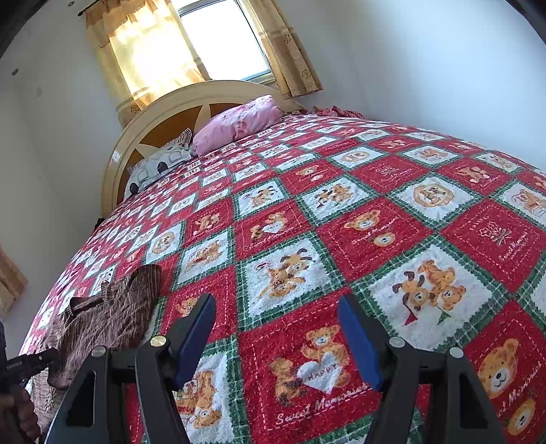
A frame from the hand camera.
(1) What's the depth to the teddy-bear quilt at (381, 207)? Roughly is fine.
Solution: I'd estimate 22 centimetres.
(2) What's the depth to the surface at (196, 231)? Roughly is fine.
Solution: I'd estimate 36 centimetres.
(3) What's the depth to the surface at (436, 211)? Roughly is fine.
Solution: I'd estimate 18 centimetres.
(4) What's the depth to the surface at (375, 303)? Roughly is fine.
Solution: I'd estimate 13 centimetres.
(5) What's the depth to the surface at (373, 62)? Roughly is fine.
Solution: I'd estimate 127 centimetres.
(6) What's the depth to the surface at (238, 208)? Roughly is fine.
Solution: I'd estimate 37 centimetres.
